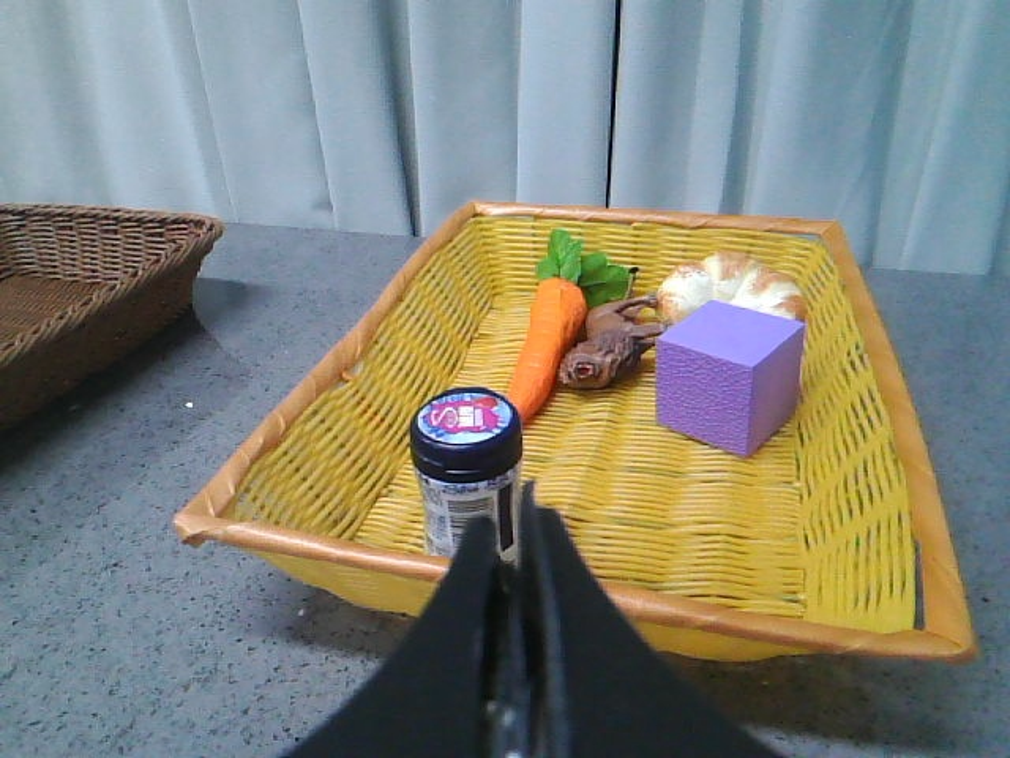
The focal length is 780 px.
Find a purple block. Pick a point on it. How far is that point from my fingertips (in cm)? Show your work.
Where the fingertips would meet: pixel (520, 574), depth ~ 11.7 cm
Purple block: pixel (728, 362), depth ~ 41.1 cm
Ahead = object depth - fingertip depth = 41.1 - 11.7 = 29.4 cm
Right of the fingertips ~ 11.7 cm
Down from the fingertips ~ -3.1 cm
Total distance = sqrt(ahead**2 + right**2 + down**2) = sqrt(29.4**2 + 11.7**2 + (-3.1)**2) = 31.8 cm
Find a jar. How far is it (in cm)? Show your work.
Location: (467, 430)
Edges: (417, 473), (519, 473)
Size in the image = 519 - 417 = 102 px
Actual size ~ 4.3 cm
Depth = focal length * actual size / size in the image = 780 * 4.3 / 102 = 32.9 cm
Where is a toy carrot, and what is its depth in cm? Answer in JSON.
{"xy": [576, 283], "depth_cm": 55.9}
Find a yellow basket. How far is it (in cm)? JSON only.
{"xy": [805, 545], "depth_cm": 36.8}
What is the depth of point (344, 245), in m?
0.76
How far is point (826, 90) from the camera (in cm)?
63.8
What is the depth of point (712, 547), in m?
0.37
